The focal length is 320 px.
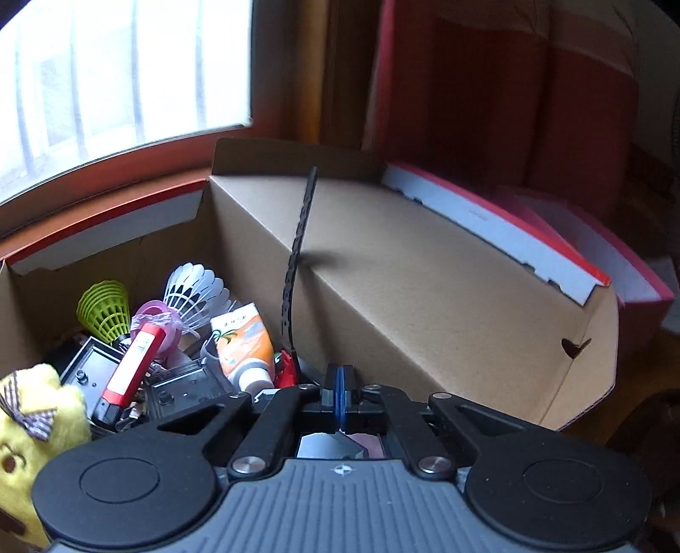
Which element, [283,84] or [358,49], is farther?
[283,84]

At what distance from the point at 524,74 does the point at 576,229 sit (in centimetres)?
25.0

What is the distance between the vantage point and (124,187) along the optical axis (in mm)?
368

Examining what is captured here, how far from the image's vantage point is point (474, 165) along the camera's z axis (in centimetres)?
45.2

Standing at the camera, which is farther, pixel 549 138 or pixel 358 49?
pixel 549 138

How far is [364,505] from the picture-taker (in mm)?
46

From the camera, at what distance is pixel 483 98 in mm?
383

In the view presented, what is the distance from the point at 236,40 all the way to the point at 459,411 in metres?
0.53

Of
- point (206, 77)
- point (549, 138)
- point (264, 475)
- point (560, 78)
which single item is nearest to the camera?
point (264, 475)

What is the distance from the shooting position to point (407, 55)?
333mm

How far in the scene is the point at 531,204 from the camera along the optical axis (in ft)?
1.37

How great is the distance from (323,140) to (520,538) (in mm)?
425

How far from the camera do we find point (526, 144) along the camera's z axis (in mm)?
401

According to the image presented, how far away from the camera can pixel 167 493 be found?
0.04 meters

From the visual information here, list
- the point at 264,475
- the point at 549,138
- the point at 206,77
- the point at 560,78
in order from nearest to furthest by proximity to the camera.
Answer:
1. the point at 264,475
2. the point at 560,78
3. the point at 549,138
4. the point at 206,77

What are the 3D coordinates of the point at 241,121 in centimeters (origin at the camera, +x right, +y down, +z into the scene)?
(-16.2, -27.1, 41.9)

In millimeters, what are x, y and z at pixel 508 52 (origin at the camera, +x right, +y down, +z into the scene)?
(242, -360, 316)

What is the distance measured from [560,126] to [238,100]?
50.4 cm

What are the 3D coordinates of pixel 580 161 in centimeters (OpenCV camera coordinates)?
(38.0, -21.7, 37.0)

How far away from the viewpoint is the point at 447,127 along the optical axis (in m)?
0.43

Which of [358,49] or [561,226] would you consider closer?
[358,49]

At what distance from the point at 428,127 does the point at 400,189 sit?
0.514 feet

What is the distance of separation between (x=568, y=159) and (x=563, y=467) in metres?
0.52
